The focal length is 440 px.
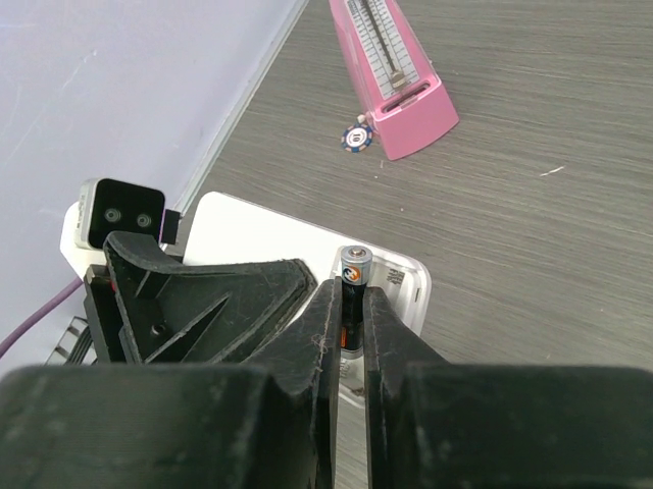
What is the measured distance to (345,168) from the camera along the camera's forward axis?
53.7 cm

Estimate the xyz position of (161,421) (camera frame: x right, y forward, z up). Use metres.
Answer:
(-0.012, 0.032, -0.013)

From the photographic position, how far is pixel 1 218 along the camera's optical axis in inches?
20.46

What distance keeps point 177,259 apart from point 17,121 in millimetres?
398

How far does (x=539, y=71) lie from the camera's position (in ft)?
1.57

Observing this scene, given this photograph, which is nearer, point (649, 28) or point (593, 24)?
point (649, 28)

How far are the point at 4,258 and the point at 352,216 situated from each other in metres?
0.40

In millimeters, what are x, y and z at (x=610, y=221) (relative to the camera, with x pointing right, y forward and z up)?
(266, 391, 22)

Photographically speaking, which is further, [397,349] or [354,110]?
[354,110]

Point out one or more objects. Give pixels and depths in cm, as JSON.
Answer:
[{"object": "battery", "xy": [350, 272], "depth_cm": 13.6}]

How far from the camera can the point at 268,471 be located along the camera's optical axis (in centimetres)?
4.5

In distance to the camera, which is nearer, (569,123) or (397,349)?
(397,349)

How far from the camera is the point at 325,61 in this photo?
2.031 feet

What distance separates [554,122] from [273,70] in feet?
1.31

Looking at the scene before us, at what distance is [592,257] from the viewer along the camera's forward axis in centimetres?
38.6

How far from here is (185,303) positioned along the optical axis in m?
0.20

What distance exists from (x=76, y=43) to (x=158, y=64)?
4.09 inches

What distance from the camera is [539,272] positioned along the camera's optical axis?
0.40 metres
